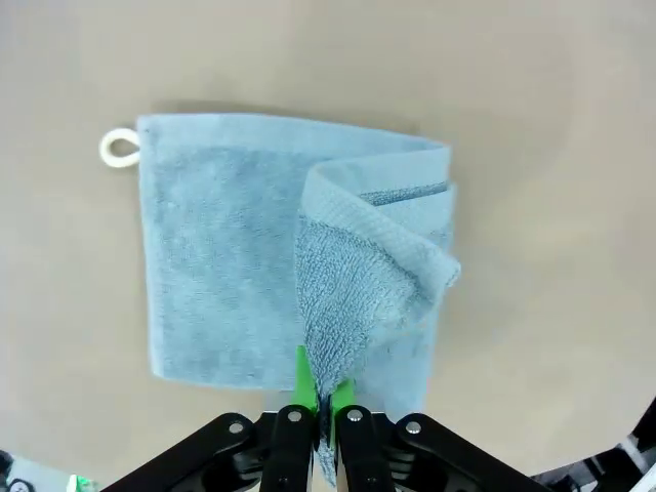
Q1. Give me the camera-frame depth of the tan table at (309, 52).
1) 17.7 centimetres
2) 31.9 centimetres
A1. 1) 17.7 centimetres

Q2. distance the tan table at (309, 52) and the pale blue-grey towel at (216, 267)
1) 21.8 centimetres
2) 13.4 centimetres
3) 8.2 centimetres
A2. 2) 13.4 centimetres

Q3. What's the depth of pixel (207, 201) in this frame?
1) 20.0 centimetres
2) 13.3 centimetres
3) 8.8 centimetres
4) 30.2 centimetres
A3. 1) 20.0 centimetres

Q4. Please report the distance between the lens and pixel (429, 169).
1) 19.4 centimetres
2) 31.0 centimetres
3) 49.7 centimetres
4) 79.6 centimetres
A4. 1) 19.4 centimetres

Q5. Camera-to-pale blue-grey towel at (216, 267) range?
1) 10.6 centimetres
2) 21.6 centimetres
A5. 2) 21.6 centimetres

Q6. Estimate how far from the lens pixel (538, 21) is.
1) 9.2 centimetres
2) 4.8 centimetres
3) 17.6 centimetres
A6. 3) 17.6 centimetres

